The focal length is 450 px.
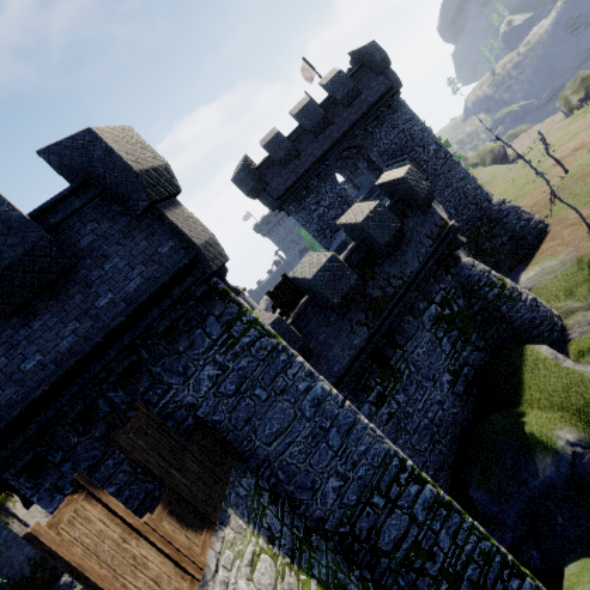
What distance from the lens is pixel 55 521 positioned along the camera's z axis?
5959 millimetres

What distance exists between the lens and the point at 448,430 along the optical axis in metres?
17.5

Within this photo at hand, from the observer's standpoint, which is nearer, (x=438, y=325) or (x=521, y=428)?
(x=521, y=428)

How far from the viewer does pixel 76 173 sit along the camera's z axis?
9.33 meters

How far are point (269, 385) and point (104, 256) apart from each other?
4263 millimetres

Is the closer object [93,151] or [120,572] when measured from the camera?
[120,572]

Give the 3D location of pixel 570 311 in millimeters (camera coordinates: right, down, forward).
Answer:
(12186, 743, 18705)

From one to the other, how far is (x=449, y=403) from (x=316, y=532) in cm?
962

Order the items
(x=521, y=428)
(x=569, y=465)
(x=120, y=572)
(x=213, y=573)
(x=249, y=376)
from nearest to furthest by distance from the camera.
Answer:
(x=120, y=572) → (x=213, y=573) → (x=249, y=376) → (x=569, y=465) → (x=521, y=428)

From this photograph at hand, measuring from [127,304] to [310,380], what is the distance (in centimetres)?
421

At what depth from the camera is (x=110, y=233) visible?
9.29 m

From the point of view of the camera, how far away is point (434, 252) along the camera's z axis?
59.6 ft

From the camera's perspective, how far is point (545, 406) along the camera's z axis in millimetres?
15262

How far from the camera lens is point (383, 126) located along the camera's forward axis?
26.0 meters

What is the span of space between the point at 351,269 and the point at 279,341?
20.1 ft

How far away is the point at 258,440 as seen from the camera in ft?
33.0

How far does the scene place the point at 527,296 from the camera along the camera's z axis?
18504 mm

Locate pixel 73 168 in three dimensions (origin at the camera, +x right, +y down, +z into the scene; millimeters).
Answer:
(-4308, -2560, 9298)

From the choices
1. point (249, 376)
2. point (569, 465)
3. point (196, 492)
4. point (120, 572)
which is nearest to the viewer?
point (120, 572)

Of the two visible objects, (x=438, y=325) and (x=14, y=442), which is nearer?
(x=14, y=442)

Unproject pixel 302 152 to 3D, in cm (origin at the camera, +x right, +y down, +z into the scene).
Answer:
(47, -852, 2614)

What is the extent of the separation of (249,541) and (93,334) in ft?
14.9

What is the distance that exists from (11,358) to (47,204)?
2811 millimetres
